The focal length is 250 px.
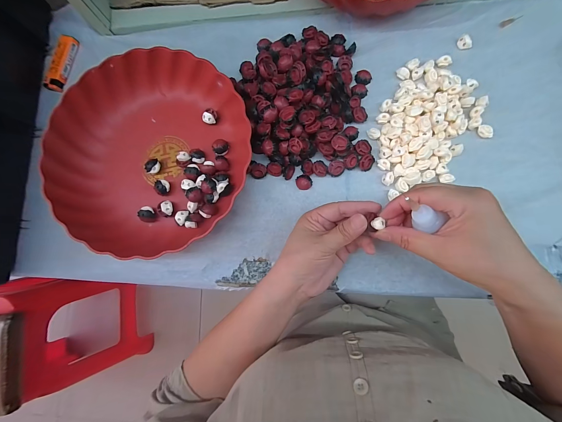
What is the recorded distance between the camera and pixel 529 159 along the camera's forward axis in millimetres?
287

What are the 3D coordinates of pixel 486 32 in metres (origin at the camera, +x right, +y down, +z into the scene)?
(0.261, -0.226, 0.313)

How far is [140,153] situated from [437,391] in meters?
0.40

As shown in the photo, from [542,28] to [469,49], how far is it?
87 millimetres

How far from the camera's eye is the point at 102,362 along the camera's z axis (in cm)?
90.9

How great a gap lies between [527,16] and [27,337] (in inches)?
45.45

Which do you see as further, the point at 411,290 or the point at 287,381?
the point at 411,290

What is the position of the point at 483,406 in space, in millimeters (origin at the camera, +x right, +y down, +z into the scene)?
(151, 145, 184)

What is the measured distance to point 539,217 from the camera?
277 mm

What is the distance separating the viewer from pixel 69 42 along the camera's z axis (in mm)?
359

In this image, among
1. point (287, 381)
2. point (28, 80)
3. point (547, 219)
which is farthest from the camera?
point (28, 80)

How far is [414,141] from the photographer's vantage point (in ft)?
0.93

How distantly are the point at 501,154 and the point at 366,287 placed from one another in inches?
8.83

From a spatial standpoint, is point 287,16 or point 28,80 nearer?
point 287,16

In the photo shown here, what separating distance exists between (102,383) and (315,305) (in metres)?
1.47

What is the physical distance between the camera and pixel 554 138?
286 millimetres

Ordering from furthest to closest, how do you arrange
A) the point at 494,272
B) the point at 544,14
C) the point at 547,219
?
the point at 544,14 > the point at 547,219 > the point at 494,272

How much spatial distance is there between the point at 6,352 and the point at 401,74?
0.99m

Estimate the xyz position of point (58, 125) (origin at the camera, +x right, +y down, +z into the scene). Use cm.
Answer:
(-27.7, -10.6, 30.7)

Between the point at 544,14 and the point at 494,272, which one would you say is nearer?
the point at 494,272

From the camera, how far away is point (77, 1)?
1.025 feet

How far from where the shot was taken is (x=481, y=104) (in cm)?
29.4

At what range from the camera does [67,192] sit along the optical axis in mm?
303
